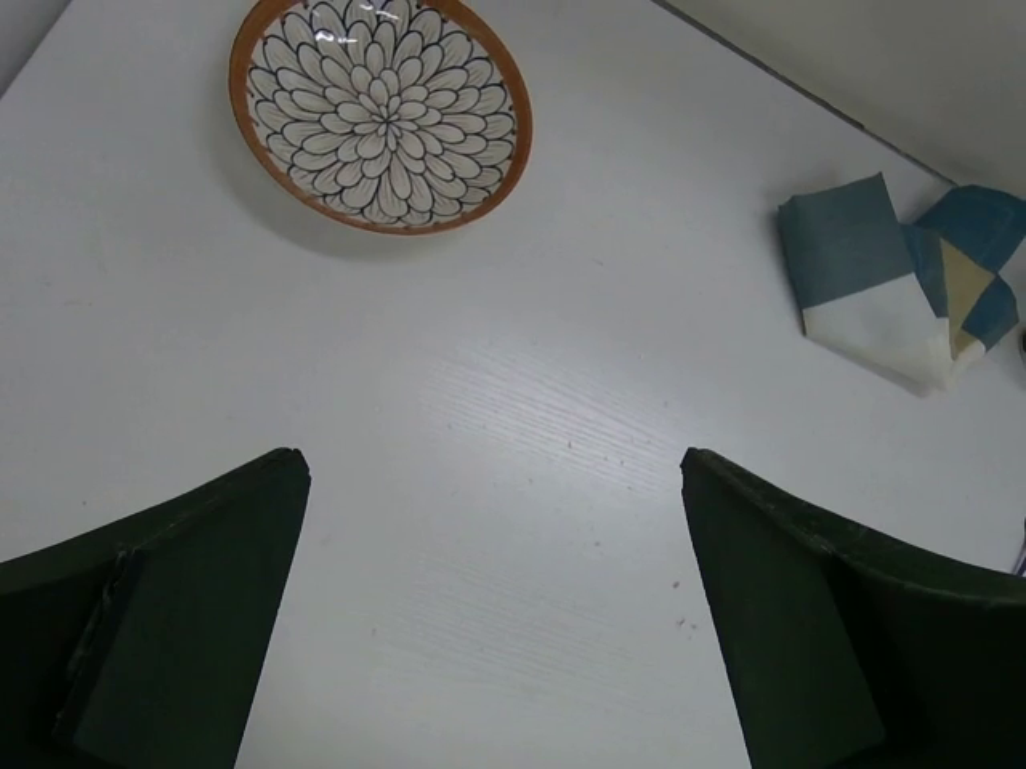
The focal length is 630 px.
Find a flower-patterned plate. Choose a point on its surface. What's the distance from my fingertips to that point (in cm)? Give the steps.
Where the fingertips would meet: pixel (492, 462), depth: about 14.9 cm
Flower-patterned plate: pixel (382, 111), depth: about 44.9 cm
Forward = object depth - fingertip depth = 44.9 - 14.9 = 30.0 cm
Right of the fingertips: about -9.2 cm
Down from the fingertips: about -22.0 cm
Total distance = sqrt(forward^2 + right^2 + down^2) = sqrt(30.0^2 + (-9.2)^2 + (-22.0)^2) = 38.3 cm
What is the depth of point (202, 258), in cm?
39.9
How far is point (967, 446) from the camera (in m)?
0.58
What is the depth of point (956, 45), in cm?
54.6
